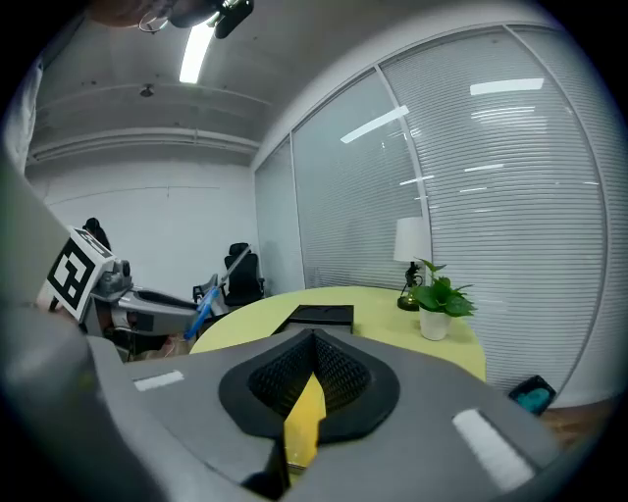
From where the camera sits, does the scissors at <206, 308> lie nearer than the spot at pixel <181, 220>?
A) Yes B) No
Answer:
A) Yes
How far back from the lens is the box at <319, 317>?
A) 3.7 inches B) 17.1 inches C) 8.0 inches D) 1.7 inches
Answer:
B) 17.1 inches
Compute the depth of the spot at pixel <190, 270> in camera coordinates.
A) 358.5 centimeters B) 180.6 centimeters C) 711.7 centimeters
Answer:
B) 180.6 centimeters
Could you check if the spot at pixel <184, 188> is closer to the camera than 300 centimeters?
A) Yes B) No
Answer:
A) Yes
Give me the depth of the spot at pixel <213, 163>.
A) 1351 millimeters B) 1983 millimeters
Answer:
B) 1983 millimeters
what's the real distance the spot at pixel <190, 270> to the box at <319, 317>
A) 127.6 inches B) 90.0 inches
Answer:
B) 90.0 inches
